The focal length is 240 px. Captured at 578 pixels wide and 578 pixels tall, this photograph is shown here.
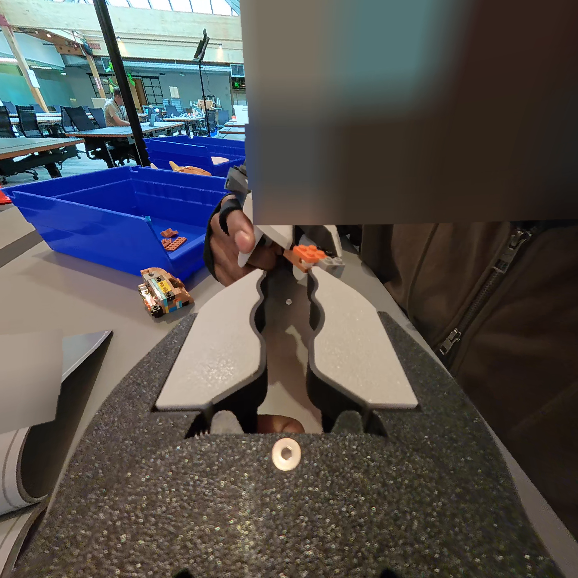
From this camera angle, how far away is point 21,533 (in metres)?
0.132

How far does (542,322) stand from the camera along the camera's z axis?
16.9 centimetres

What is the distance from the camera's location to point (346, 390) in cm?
6.6

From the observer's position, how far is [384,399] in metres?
0.064

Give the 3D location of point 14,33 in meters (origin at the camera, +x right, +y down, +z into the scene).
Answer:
(-5.348, -4.990, 4.732)

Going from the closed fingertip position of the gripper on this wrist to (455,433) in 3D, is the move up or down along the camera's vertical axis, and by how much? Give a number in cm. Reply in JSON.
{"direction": "down", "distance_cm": 4.3}

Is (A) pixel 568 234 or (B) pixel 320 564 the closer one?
(B) pixel 320 564

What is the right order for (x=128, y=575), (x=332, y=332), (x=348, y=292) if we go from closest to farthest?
(x=128, y=575) → (x=332, y=332) → (x=348, y=292)

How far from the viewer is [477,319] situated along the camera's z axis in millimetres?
214

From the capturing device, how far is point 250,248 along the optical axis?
0.582ft

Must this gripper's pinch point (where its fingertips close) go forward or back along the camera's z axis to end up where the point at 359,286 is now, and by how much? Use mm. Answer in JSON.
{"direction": "forward", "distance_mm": 212}

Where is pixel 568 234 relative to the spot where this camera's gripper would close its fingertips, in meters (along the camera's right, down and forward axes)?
(0.178, -0.025, 0.010)

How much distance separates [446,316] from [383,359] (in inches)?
8.51

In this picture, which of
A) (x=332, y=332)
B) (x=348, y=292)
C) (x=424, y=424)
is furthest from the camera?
(x=348, y=292)

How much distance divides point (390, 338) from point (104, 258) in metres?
0.425

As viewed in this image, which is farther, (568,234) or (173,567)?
(568,234)

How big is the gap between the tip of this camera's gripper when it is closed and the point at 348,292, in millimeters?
48

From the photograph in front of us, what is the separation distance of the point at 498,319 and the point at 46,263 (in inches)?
23.26

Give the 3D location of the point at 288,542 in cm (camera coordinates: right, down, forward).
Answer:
(0.0, 4.1, 3.9)

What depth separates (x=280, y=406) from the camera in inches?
8.21

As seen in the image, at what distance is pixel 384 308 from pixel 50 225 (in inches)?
19.81

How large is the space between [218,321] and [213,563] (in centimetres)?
6.2

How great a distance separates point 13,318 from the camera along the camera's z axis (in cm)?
28.4

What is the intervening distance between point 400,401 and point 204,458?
1.92 inches

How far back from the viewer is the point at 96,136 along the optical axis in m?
3.115

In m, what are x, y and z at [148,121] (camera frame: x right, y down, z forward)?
(-2.820, -3.377, 4.880)

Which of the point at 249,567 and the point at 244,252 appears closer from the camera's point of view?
the point at 249,567
